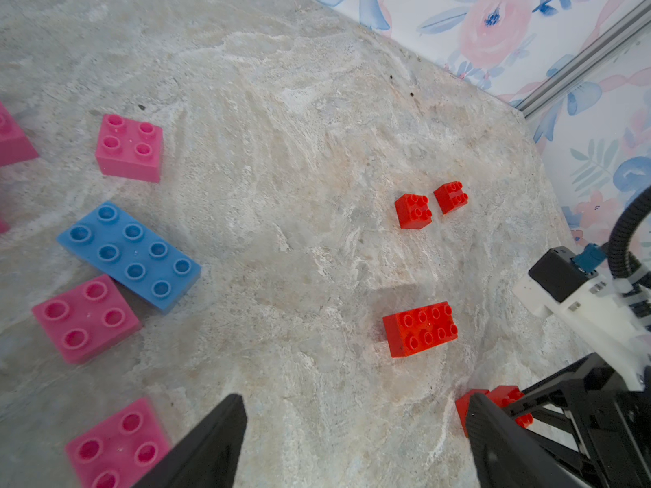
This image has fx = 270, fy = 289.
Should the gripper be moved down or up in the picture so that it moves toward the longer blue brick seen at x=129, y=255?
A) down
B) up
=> B) up
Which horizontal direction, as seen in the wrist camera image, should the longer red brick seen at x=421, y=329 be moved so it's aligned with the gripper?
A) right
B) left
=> B) left
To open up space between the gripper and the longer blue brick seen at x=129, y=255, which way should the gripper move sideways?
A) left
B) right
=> B) right
